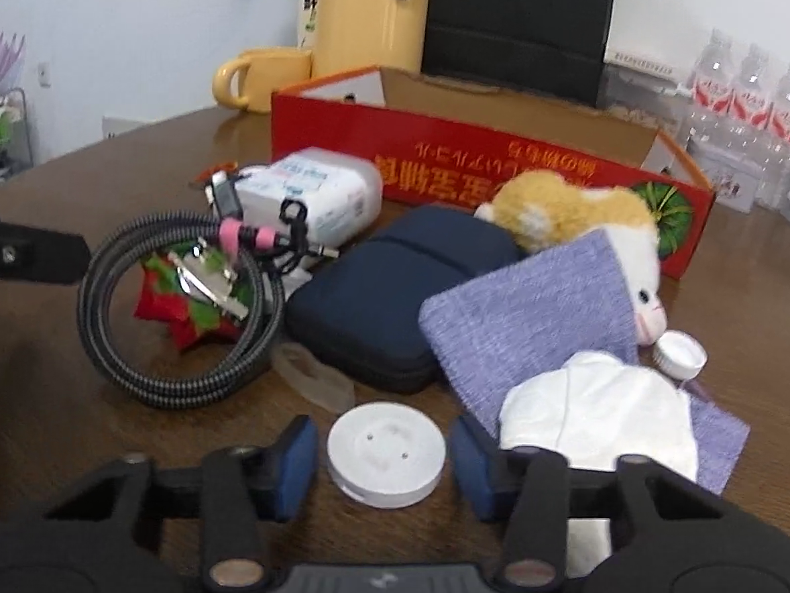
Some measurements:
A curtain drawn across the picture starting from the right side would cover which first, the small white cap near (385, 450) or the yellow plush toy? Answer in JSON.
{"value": "the yellow plush toy"}
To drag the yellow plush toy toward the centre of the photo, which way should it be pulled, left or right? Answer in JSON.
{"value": "left"}
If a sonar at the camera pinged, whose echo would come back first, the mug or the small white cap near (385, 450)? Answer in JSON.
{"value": "the small white cap"}
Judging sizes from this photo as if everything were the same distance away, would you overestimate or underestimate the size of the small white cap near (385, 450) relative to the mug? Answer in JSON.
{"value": "overestimate"}
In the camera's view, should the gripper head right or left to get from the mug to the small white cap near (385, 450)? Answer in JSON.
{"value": "right"}
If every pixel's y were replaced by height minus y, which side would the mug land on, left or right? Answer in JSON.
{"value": "left"}
